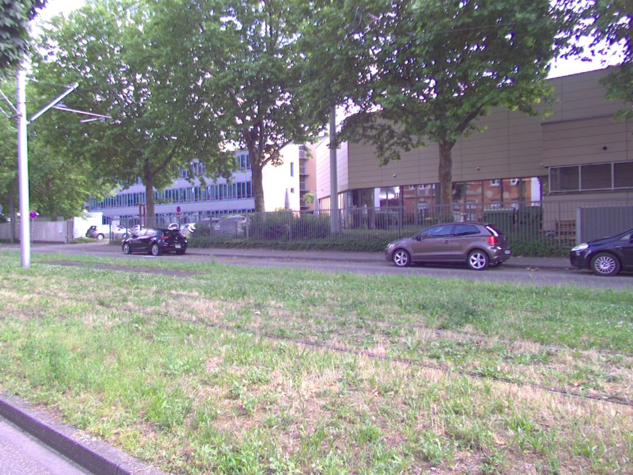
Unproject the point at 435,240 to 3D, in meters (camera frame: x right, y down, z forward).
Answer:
(3.71, 0.09, 15.30)

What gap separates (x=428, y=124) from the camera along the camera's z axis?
1746 cm

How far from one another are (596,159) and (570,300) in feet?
44.1

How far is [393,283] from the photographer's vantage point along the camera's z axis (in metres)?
10.6

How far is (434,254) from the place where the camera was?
15291 millimetres

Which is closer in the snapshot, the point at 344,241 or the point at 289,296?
the point at 289,296

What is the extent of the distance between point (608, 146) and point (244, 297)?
16894 mm

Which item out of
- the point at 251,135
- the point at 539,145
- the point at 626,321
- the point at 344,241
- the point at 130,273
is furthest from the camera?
the point at 251,135

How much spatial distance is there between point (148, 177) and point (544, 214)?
25562 mm

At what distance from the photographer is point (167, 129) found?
27566 millimetres

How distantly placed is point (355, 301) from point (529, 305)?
269 cm

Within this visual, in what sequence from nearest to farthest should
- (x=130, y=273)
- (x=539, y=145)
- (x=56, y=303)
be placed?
(x=56, y=303)
(x=130, y=273)
(x=539, y=145)

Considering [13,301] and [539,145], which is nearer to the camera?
[13,301]

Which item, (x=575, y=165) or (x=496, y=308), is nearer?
(x=496, y=308)

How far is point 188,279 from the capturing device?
1175 cm

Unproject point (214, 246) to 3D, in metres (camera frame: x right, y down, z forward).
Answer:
(-6.03, 0.54, 27.41)

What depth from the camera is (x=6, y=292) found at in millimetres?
9958

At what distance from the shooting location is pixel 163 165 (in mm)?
33621

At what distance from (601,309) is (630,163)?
18754 millimetres

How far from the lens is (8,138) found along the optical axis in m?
37.9

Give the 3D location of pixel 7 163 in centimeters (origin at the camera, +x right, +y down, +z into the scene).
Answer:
(-2613, -605, 3778)

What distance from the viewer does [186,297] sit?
882 centimetres

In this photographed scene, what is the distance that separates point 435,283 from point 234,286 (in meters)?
4.32
